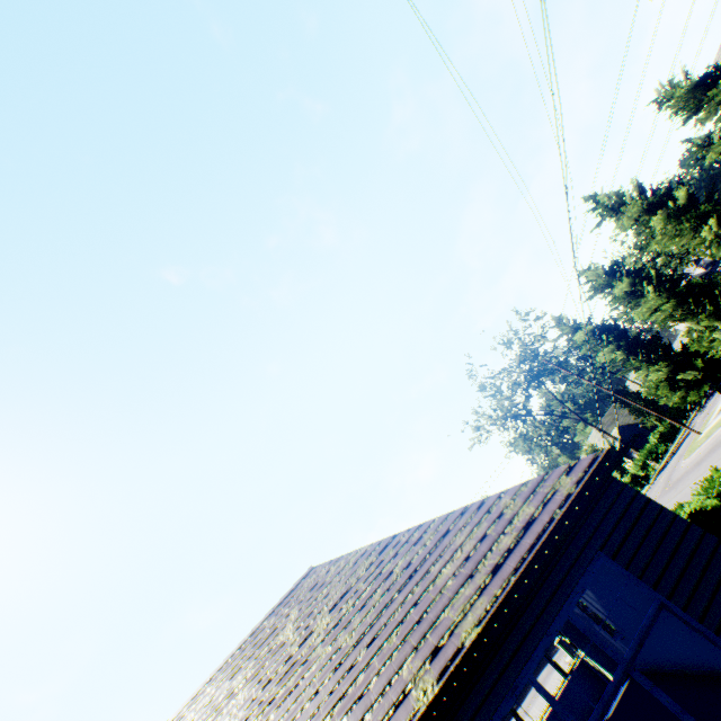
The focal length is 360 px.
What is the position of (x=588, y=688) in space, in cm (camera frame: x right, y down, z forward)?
(757, 1090, 1196)

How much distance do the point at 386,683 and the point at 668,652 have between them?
7.60 metres

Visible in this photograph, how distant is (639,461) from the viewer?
1499 inches

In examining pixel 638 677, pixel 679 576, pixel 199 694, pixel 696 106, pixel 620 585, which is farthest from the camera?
pixel 696 106

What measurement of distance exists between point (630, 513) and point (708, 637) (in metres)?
1.48

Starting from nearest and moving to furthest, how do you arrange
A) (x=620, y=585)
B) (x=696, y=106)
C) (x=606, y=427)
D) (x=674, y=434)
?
(x=620, y=585) → (x=696, y=106) → (x=674, y=434) → (x=606, y=427)

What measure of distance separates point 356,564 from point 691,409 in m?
47.9

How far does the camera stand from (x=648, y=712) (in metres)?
8.68

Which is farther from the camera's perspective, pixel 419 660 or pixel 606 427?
pixel 606 427

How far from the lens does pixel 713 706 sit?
6.69 m

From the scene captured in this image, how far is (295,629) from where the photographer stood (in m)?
8.34

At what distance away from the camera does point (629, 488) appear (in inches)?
219

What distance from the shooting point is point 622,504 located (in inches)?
215

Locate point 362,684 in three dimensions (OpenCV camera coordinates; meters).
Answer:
(0.03, 4.90, 5.46)

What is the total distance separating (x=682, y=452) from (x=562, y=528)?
3367 cm

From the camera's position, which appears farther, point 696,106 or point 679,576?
point 696,106

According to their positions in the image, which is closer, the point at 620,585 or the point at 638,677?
the point at 638,677

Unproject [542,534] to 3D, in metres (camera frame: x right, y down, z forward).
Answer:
(2.66, 2.55, 5.27)

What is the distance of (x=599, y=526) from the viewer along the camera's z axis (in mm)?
5340

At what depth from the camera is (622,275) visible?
2428 cm

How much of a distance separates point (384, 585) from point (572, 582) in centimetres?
355

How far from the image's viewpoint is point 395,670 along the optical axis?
5.20m

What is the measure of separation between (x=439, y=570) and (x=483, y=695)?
6.08 feet
